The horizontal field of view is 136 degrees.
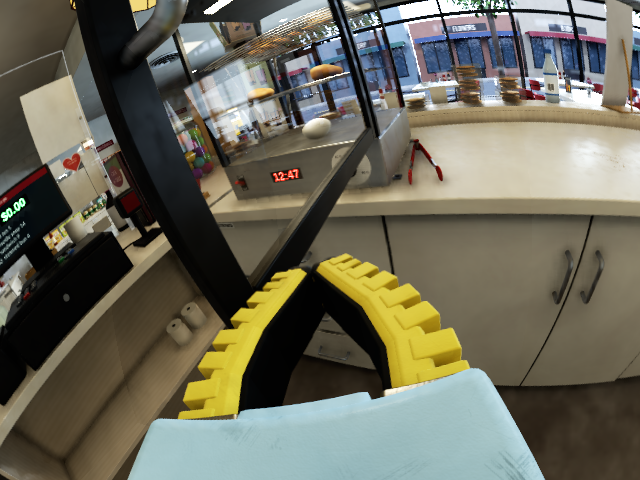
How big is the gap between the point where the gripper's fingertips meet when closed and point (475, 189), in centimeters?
43.6

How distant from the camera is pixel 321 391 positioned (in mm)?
1068

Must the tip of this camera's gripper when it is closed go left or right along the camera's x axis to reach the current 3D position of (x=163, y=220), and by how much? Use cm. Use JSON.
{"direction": "left", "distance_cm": 6.8}

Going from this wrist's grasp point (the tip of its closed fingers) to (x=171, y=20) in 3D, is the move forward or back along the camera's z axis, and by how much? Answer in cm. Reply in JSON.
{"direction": "back", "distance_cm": 7.7}

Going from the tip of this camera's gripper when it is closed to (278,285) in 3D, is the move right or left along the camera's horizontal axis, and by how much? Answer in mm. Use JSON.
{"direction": "left", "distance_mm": 18}

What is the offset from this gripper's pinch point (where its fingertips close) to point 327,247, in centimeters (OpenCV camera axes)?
(1.9, -0.6, 53.5)

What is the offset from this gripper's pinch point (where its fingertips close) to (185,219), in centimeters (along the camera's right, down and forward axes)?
(-6.0, -3.4, -2.7)

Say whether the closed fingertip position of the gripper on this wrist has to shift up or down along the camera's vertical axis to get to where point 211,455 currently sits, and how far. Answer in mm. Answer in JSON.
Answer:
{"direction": "down", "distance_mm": 17}

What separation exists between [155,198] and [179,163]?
0.020 metres

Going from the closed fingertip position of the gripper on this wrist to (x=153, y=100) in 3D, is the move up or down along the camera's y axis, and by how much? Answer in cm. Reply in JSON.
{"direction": "up", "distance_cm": 8.6}

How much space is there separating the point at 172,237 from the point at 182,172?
3.0 cm

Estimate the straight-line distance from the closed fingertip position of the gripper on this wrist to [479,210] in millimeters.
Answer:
416

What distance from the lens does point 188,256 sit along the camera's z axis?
0.114 m

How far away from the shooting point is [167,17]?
0.193 feet

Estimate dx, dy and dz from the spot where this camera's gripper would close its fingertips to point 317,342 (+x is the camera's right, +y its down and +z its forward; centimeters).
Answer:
(-0.9, 37.6, 86.9)

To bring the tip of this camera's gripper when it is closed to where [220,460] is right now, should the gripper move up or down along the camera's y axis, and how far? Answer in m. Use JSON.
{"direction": "down", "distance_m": 0.017}

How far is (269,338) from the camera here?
9.5 centimetres

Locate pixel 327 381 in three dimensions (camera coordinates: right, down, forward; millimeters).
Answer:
(34, 638, 1105)

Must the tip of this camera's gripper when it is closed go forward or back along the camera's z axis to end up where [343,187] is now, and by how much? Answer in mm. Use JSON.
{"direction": "forward", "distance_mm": 160}

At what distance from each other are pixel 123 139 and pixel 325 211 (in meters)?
0.187
